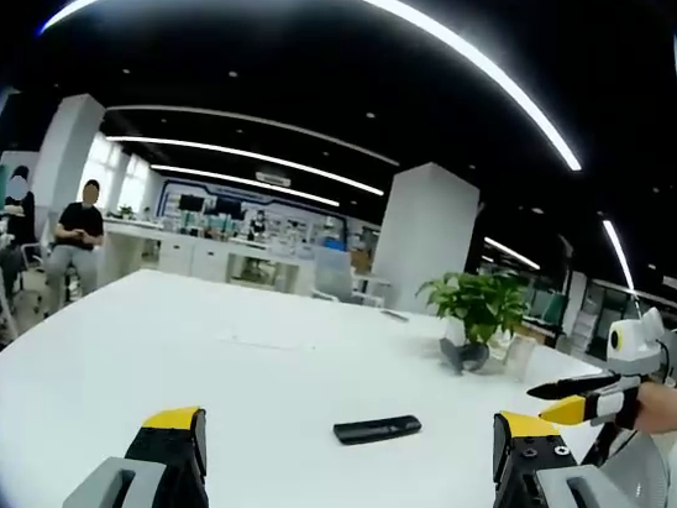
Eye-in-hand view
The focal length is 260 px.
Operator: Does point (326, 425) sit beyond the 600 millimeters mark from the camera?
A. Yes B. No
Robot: B
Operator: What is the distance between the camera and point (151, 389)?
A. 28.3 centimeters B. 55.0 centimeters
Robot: A
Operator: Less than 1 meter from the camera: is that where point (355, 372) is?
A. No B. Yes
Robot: B
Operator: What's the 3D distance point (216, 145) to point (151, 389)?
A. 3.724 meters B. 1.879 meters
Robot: A
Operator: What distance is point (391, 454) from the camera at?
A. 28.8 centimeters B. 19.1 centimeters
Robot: A
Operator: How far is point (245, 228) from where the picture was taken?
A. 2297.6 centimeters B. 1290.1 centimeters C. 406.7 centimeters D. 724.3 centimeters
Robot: C
